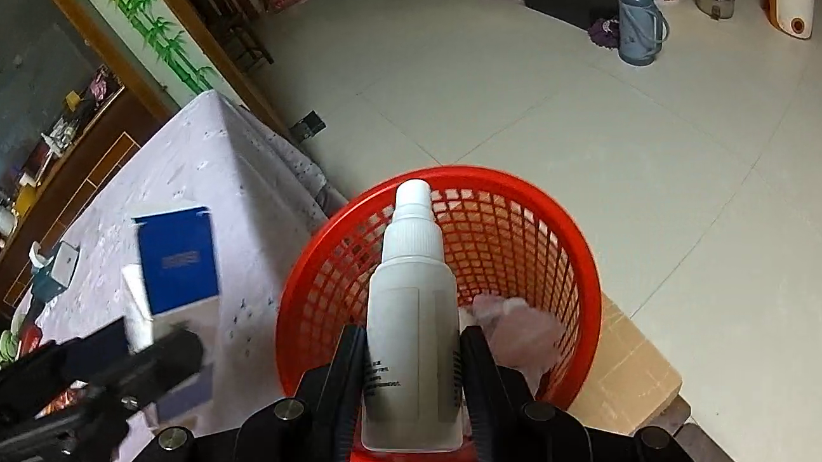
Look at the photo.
Pushed sideways the long way to the frame's border, which border does the tissue box at (174, 282) hit, right or left?
Right
Would shoving the tissue box at (174, 282) leftward bring it closer to the middle of the picture?
No
